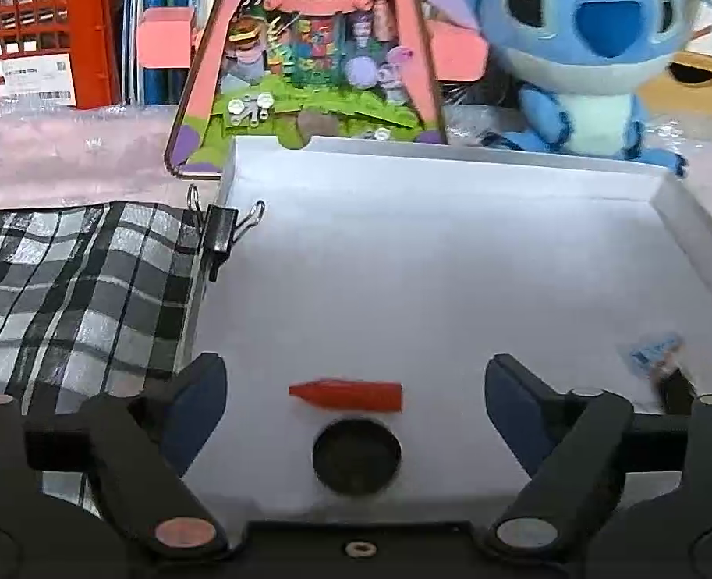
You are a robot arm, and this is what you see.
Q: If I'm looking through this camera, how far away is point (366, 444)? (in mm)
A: 222 millimeters, roughly.
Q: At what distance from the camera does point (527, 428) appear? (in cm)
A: Maybe 11.8 centimeters.
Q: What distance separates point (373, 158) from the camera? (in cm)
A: Approximately 34.8 centimeters.
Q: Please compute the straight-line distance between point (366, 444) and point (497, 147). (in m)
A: Roughly 0.242 meters.
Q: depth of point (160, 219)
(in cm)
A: The camera is 30.9 centimeters from point (160, 219).
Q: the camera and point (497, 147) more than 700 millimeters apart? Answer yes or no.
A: no
